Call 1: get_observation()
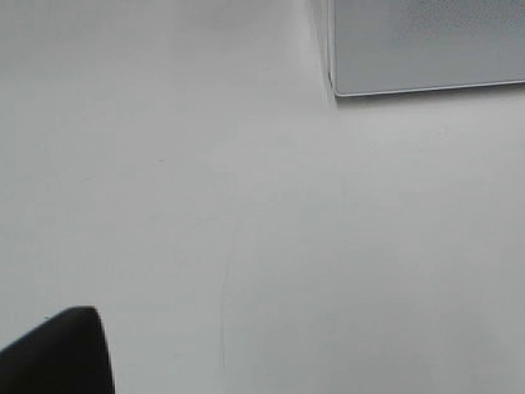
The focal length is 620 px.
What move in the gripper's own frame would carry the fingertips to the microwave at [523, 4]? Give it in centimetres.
right by 13.3; up by 5.3; forward by 40.0
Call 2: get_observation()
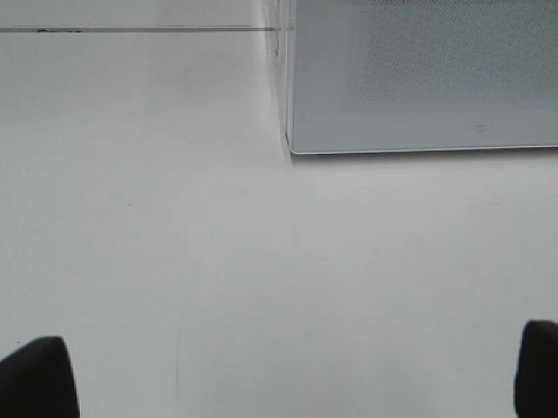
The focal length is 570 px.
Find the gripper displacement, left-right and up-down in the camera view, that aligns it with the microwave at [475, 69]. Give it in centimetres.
right by 15.2; up by 4.6
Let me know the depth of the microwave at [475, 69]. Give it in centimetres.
47.4
